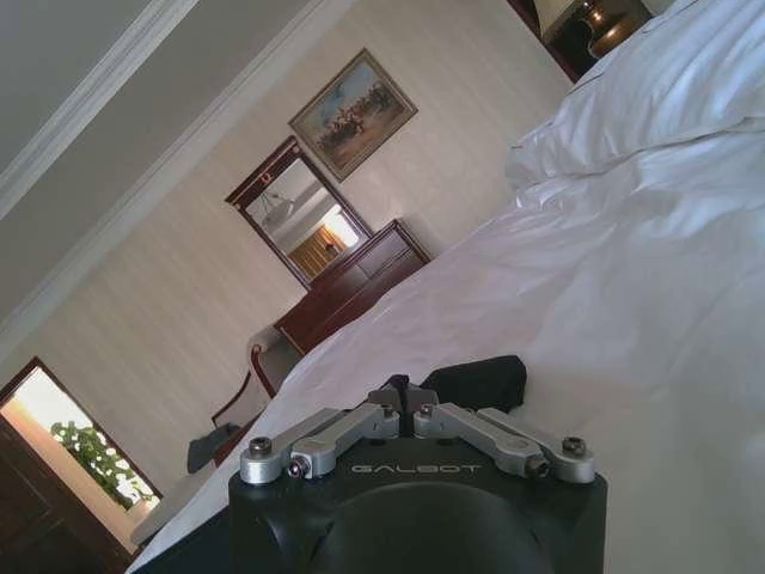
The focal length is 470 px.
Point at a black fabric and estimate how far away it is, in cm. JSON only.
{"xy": [203, 447], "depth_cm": 373.2}
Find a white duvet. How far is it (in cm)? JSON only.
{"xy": [617, 278], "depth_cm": 32.6}
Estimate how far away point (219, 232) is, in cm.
379.1
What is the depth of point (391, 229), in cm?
317.0
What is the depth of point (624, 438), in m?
0.214
